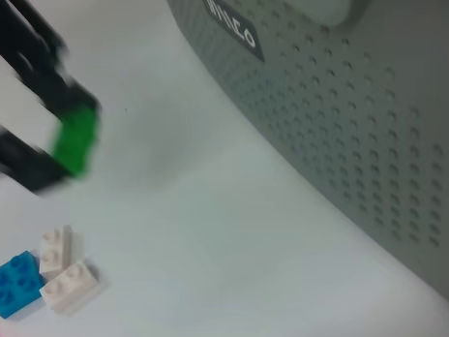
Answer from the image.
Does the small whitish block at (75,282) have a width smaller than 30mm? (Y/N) Y
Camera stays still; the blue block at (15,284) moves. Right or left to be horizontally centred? right
